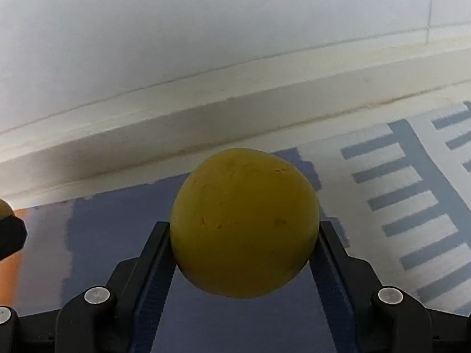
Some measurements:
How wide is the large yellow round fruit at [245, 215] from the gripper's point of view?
about 0.045 meters

